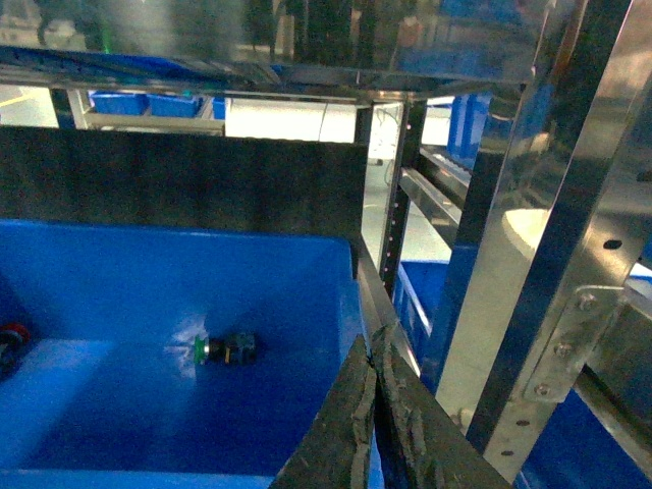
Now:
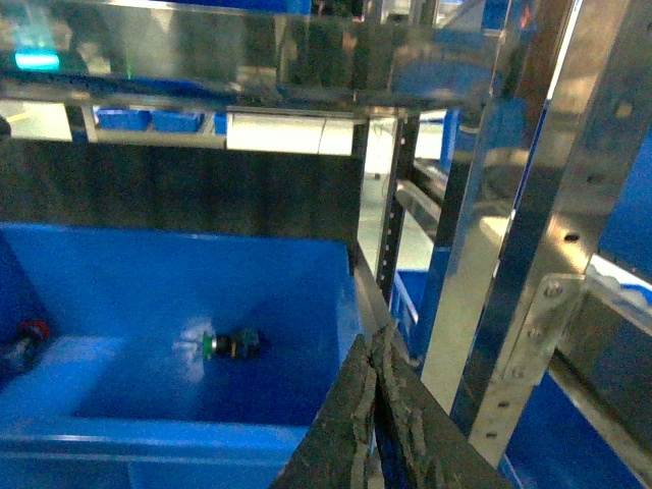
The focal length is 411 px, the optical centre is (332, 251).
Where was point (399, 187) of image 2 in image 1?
[404, 175]
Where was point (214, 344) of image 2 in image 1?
[207, 349]
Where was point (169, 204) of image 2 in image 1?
[156, 197]
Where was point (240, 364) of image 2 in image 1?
[235, 369]
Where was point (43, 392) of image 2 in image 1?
[20, 403]
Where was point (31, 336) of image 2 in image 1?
[8, 341]
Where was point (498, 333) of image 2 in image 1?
[522, 347]
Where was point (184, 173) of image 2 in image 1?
[172, 164]
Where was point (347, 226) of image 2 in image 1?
[350, 219]
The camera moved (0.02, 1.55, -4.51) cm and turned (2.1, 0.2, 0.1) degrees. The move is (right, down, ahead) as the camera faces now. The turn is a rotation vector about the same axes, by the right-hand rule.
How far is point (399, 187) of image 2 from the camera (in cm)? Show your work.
Match in image 1: (404, 175)
Lens distortion: small
Corrected for the turn = (404, 175) rotated by (-2.1, -0.2, -0.1) degrees = (402, 190)
Disparity in x = 402 - 399 = 3 px, too small to triangulate
Estimated depth ≈ 89.9 cm
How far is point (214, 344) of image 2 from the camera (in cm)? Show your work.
Match in image 1: (207, 349)
Lens distortion: small
Corrected for the turn = (207, 349) rotated by (-2.1, -0.2, -0.1) degrees = (204, 365)
Disparity in y = 365 - 344 = 21 px
Pixels from centre = 365 - 251 = 114 px
Depth = (focal length · move down - pixels from centre · move ahead) / disparity = (411 · 1.55 - 114 · (-4.51)) / 21 = (637.05 - (-514.14)) / 21 = 1151.19 / 21 = 54.8 cm
